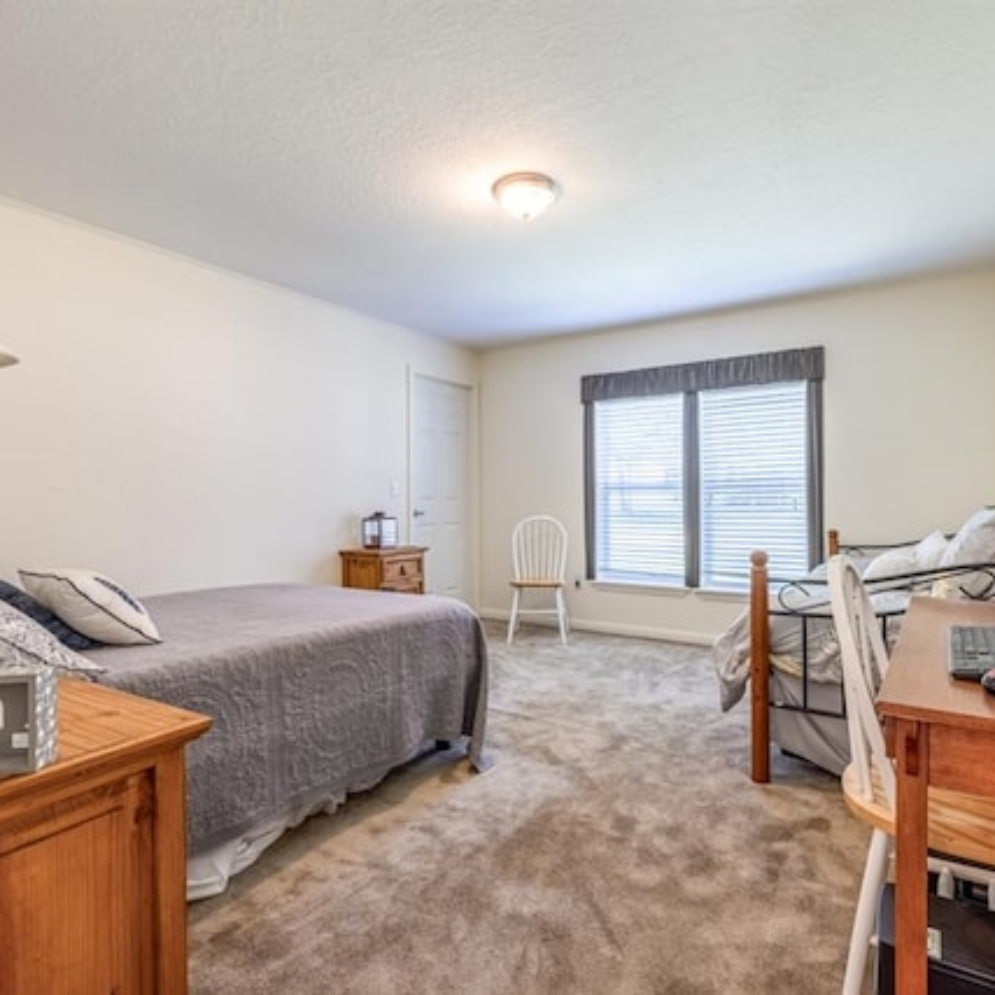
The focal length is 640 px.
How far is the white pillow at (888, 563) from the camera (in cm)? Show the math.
Edges: (863, 570), (915, 561)
Physical size ≈ 25.7 cm
Size in pixels = √((915 - 863)² + (570 - 561)²) = 53 px
Depth = focal length × physical size / size in pixels = 640 × 25.7 / 53 = 310.3 cm
